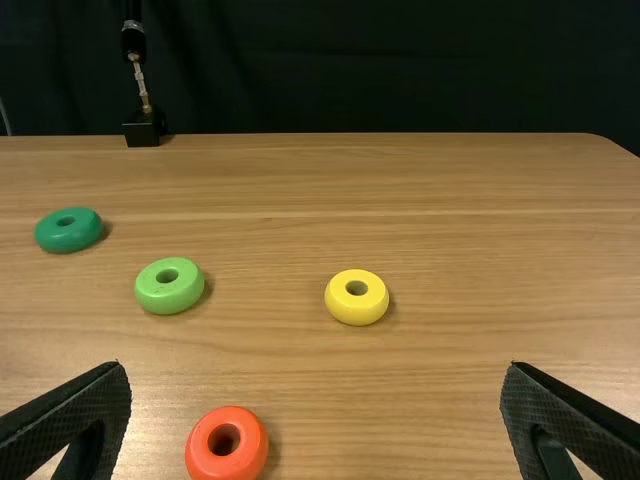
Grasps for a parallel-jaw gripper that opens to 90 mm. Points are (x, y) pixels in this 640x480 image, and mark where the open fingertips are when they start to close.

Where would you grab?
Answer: [[26, 250], [113, 221]]

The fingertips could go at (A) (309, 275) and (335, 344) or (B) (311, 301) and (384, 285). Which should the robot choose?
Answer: B

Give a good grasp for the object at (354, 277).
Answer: [[312, 299], [400, 309]]

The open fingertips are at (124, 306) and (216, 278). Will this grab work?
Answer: Yes

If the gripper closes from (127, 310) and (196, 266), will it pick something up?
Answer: Yes

